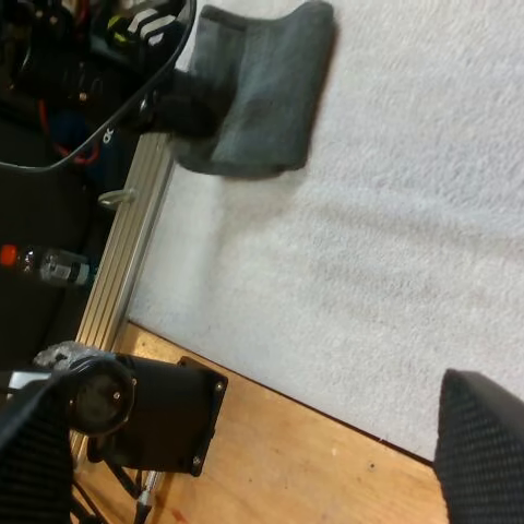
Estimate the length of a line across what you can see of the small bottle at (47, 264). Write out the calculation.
Physical size ≈ 7.0 cm
Opposite edges: (44, 282), (50, 248)
Size in the image = √((50 − 44)² + (282 − 248)²) = 35 px
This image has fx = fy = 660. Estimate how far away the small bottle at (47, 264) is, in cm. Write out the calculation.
Depth = focal length × physical size / size in the image = 660 × 7.0 / 35 = 132.0 cm
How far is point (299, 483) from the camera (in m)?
0.489
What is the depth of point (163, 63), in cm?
57.4
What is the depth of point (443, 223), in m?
0.446
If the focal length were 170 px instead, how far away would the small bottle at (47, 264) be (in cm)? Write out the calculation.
Depth = focal length × physical size / size in the image = 170 × 7.0 / 35 = 34.0 cm
